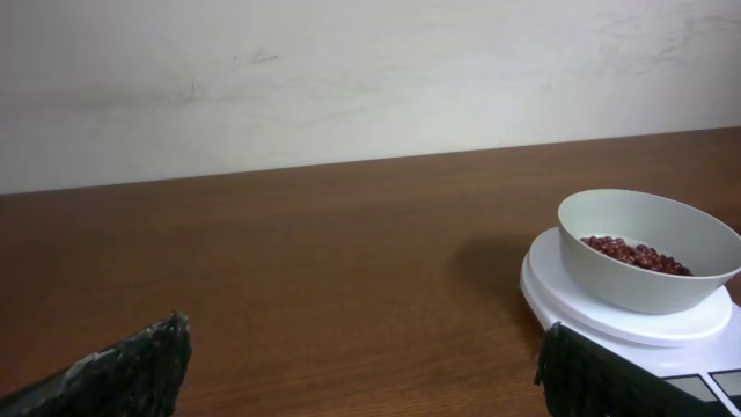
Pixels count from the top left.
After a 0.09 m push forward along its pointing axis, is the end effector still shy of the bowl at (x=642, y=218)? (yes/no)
yes
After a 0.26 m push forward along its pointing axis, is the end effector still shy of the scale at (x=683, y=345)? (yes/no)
no
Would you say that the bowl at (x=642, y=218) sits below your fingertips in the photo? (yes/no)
No.
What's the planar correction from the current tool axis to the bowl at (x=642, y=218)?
Move the gripper 0.241 m right and 0.080 m down.
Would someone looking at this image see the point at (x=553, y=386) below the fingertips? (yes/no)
Yes.
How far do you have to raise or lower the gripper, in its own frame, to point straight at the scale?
I'd say 0.127 m down.
